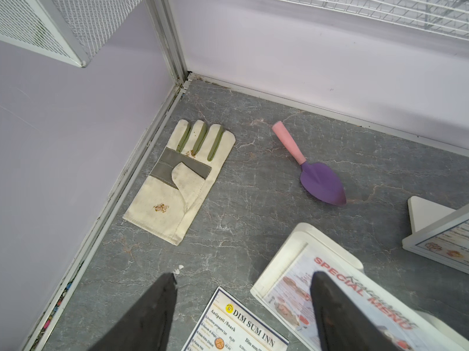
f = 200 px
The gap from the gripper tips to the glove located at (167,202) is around 13.6 in.
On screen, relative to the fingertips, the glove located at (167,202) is higher.
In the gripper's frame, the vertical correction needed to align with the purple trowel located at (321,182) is 4.6 in down.
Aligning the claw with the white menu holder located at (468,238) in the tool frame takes 14.1 in to the right and 5.4 in down.
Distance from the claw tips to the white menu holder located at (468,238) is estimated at 16.5 in.
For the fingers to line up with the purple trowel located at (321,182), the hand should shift 6.9 in to the right.
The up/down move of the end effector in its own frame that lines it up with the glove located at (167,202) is 5.8 in down.
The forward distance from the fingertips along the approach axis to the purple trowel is 11.9 in.
